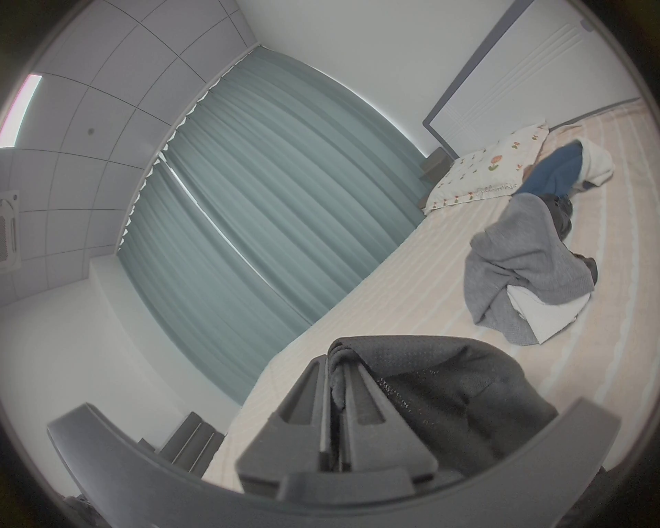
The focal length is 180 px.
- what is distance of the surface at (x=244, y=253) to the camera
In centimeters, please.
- ~146.4 cm
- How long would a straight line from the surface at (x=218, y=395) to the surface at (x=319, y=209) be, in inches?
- ~98.2 in
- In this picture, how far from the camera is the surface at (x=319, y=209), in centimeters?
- ~137.1 cm
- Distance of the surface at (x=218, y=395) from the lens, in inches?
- ~66.7 in
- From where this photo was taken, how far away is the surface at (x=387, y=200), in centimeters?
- ~133.1 cm
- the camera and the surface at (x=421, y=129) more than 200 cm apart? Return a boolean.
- false
